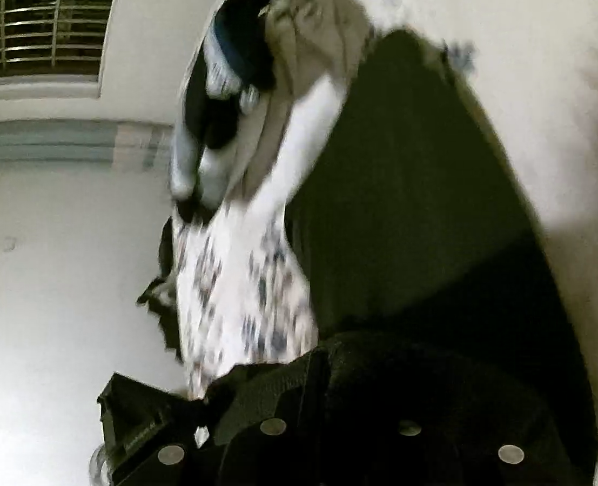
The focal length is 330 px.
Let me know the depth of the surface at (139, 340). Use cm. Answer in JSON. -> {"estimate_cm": 189.3}
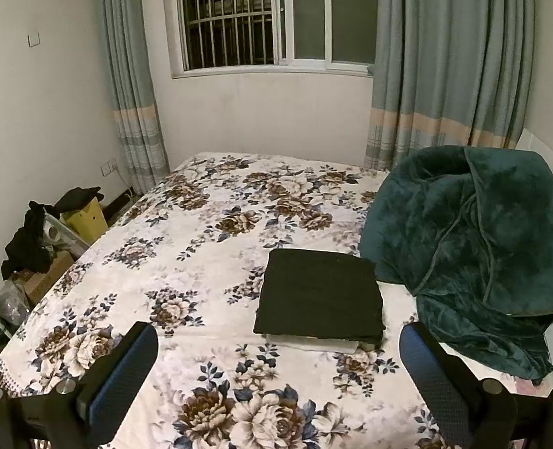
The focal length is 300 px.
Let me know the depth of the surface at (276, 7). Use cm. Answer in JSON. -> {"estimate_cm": 148.1}
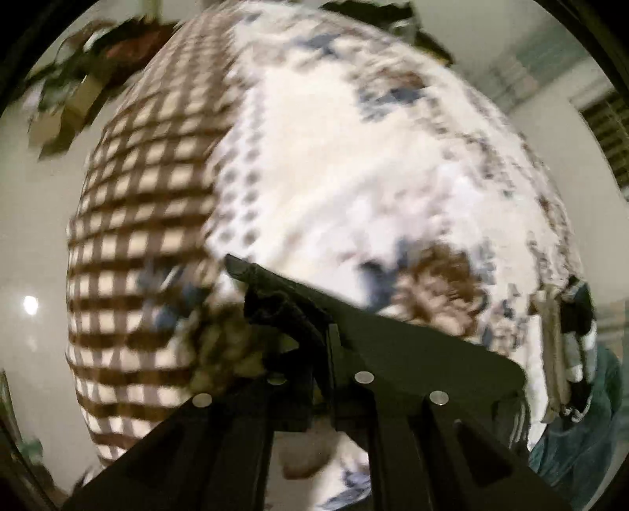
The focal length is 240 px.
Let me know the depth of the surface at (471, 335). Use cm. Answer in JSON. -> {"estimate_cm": 28.4}
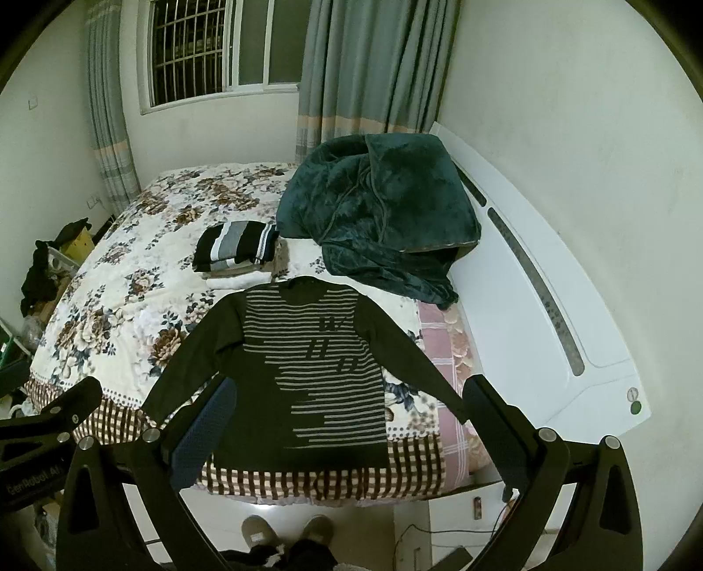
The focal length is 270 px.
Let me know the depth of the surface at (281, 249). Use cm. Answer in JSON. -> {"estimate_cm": 106.5}
